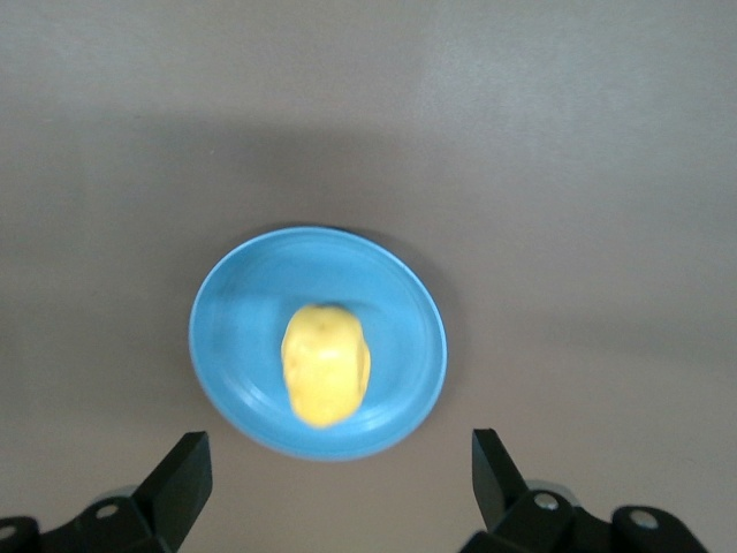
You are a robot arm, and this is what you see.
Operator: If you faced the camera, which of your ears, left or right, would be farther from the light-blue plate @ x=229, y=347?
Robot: left
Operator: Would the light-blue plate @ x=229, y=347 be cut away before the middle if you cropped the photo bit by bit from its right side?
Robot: no
